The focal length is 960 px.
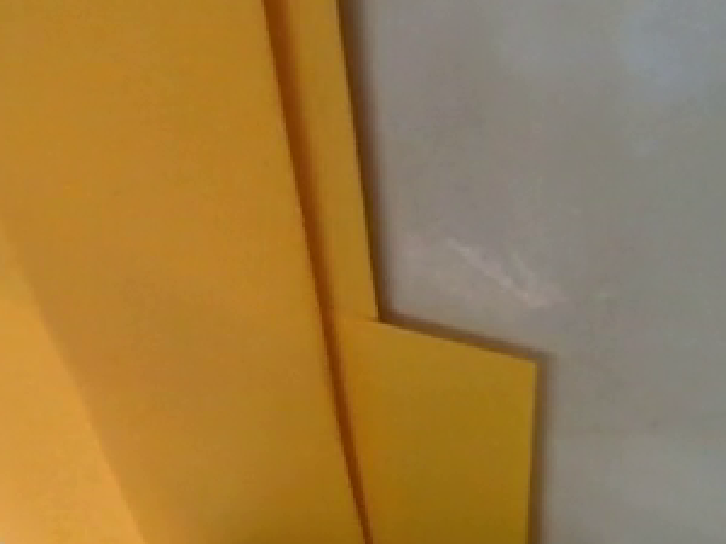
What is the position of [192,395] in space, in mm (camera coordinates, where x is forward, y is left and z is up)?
(80, 14, -10)

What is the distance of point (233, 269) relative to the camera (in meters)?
0.072

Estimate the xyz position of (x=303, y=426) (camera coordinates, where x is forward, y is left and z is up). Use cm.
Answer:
(7.3, 0.5, -1.2)

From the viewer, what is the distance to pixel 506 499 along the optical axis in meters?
0.067

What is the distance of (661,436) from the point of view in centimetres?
5.9

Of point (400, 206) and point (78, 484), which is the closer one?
point (400, 206)

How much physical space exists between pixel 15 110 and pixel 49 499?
0.150ft

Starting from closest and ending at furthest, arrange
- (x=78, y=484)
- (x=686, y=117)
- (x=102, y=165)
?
(x=686, y=117)
(x=102, y=165)
(x=78, y=484)

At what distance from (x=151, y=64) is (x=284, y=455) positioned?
0.032 m

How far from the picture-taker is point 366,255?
6.7 centimetres

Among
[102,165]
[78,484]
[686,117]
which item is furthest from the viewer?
[78,484]

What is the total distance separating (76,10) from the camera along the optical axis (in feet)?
0.235

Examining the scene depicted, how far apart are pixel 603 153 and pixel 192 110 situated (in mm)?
29

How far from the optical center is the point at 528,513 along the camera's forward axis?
0.066m

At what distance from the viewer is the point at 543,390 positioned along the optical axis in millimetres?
63

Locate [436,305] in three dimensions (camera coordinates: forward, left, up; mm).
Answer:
(66, -5, -2)

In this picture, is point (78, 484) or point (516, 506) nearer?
point (516, 506)

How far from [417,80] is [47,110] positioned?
0.035 m

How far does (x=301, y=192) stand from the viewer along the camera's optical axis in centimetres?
6.7

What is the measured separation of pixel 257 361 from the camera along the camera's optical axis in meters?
0.074

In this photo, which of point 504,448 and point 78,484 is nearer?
point 504,448
